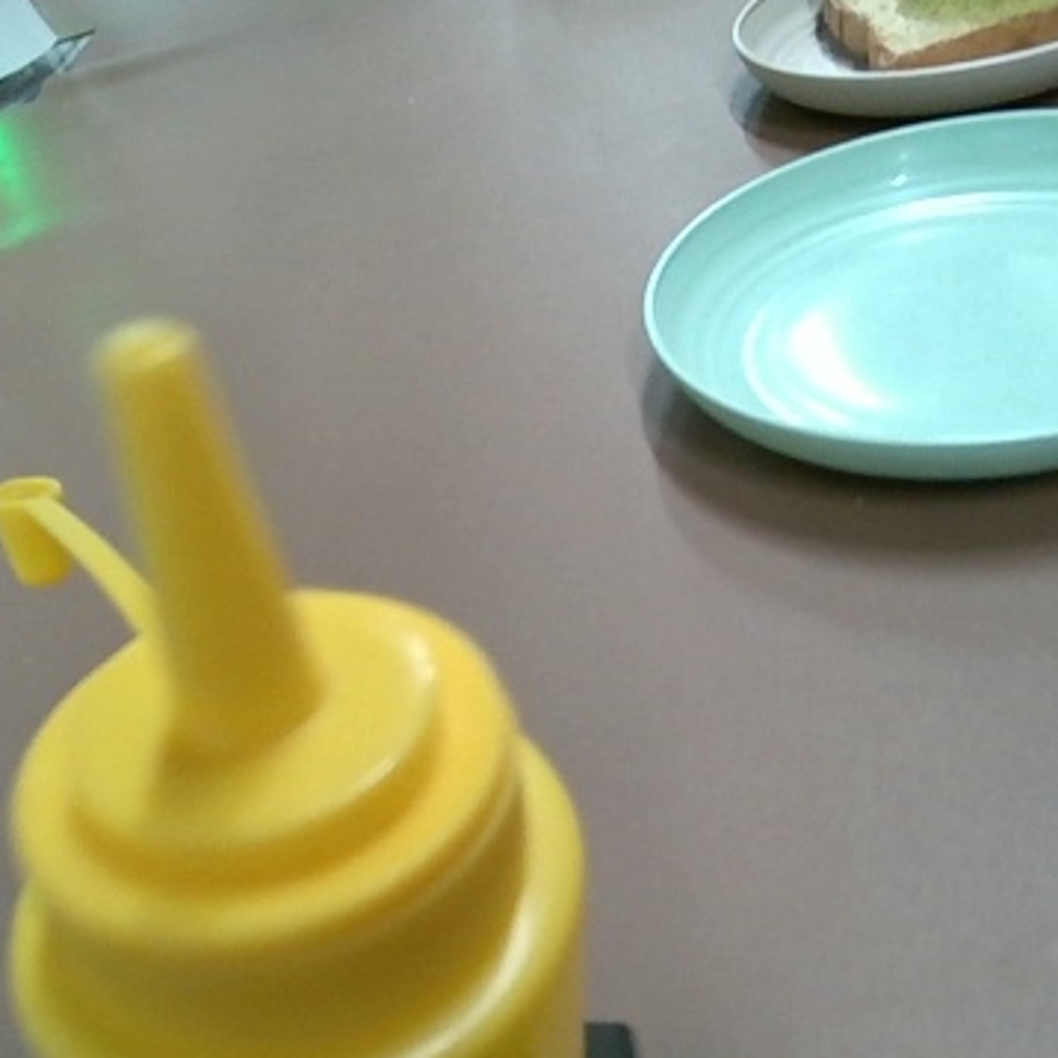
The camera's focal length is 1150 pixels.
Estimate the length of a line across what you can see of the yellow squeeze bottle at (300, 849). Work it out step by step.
Real size ≈ 4.5 cm
Opposite edges: (21, 865), (576, 834)
Size in the image = sqrt((576 - 21)^2 + (865 - 834)^2) = 556 px
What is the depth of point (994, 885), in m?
0.228
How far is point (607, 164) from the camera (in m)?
0.527
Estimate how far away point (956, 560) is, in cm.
29.3
